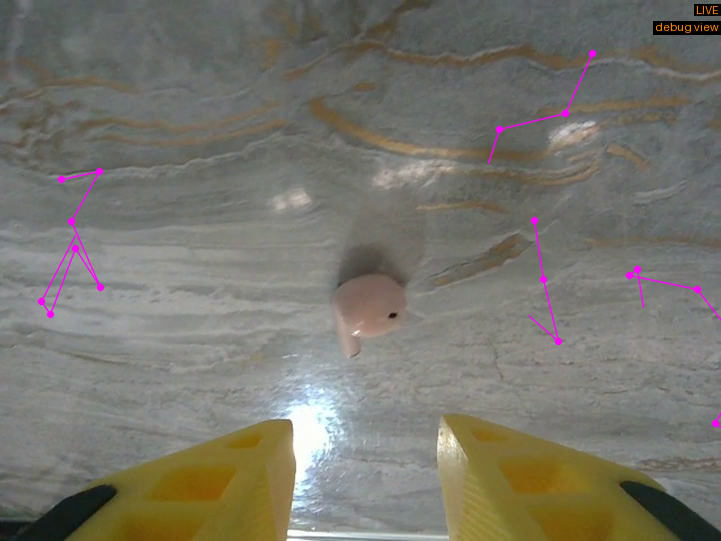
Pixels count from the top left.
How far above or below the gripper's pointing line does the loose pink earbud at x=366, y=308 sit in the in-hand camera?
2.1 cm up

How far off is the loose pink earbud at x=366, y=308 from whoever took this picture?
around 10.1 cm

